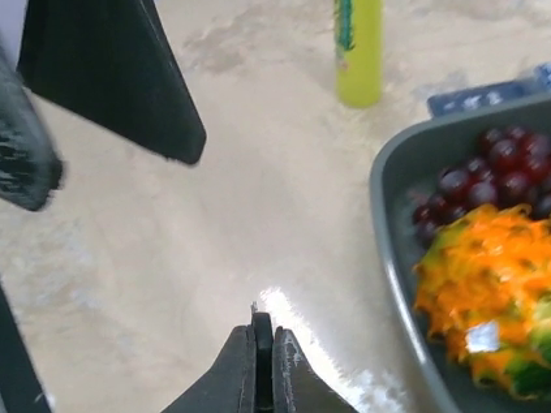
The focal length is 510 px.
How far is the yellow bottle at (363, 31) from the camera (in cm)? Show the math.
True size: about 3.8 cm
Edge pixels: (335, 31), (381, 31)
Size in the image = 381 - 335 = 46 px
Distance from the camera = focal length * true size / size in the image = 510 * 3.8 / 46 = 42.1 cm
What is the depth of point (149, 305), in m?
0.416
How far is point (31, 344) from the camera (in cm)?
41.6
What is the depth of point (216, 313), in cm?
40.3
